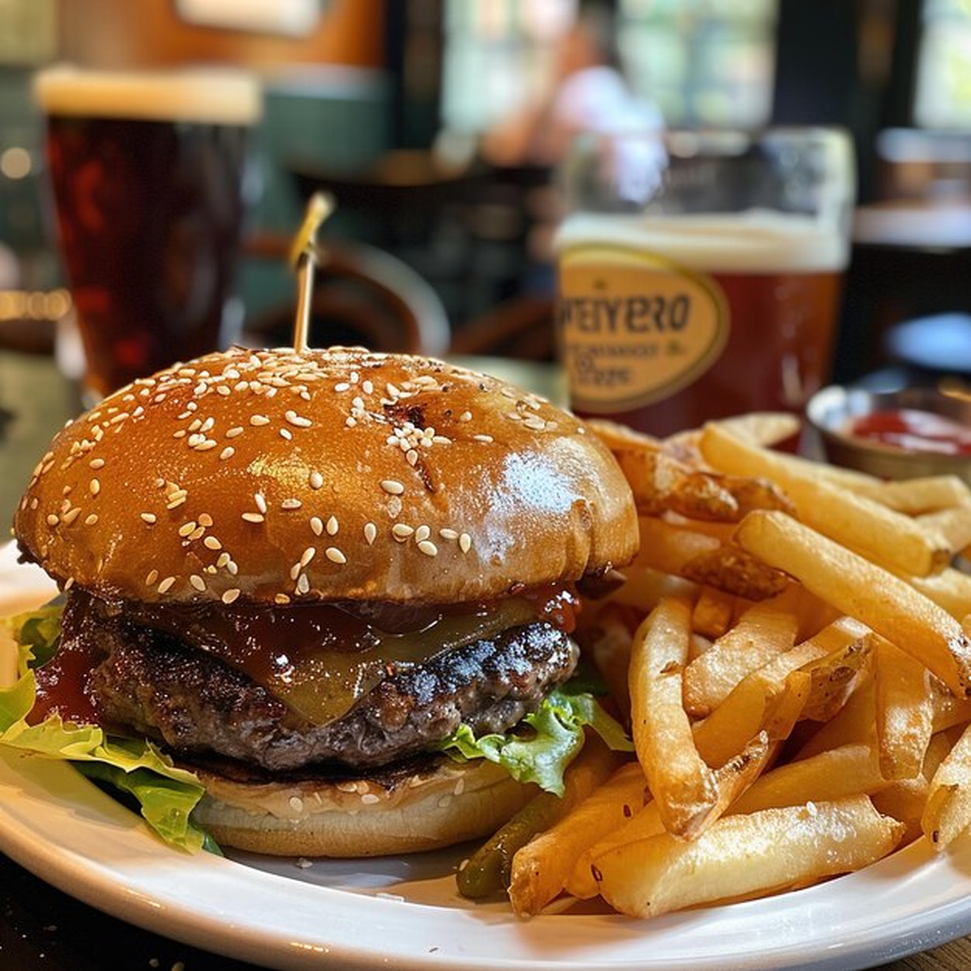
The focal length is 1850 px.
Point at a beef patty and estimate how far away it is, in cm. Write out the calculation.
Pixel: (281, 737)
Opposite edges: (95, 695), (570, 672)
Apparent size = √((570 - 95)² + (695 - 672)²) = 476 px
Physical size ≈ 9.7 cm
Depth = focal length · physical size / apparent size = 1850 · 9.7 / 476 = 37.7 cm
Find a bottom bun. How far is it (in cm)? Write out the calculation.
Pixel: (362, 812)
Opposite edges: (197, 821), (535, 790)
Apparent size = √((535 - 197)² + (821 - 790)²) = 339 px
Physical size ≈ 6.9 cm
Depth = focal length · physical size / apparent size = 1850 · 6.9 / 339 = 37.7 cm
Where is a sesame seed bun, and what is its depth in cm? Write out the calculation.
Pixel: (321, 487)
Opposite edges: (28, 487), (624, 483)
Apparent size = √((624 - 28)² + (487 - 483)²) = 596 px
Physical size ≈ 12.1 cm
Depth = focal length · physical size / apparent size = 1850 · 12.1 / 596 = 37.6 cm
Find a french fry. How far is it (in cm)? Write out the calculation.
Pixel: (745, 855)
Opposite edges: (602, 886), (900, 824)
Apparent size = √((900 - 602)² + (886 - 824)²) = 304 px
Physical size ≈ 5.6 cm
Depth = focal length · physical size / apparent size = 1850 · 5.6 / 304 = 34.1 cm
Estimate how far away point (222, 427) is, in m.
0.378
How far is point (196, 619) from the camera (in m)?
0.378
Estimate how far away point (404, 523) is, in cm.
36.5
